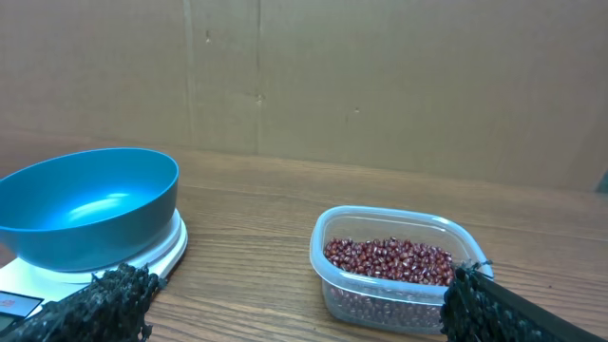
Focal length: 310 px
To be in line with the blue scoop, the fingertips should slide 10 inches to the left.
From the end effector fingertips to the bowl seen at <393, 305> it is 8 inches.
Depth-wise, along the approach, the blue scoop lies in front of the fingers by 10 inches.
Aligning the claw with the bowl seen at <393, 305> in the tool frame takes 3 inches to the right and 6 inches down.
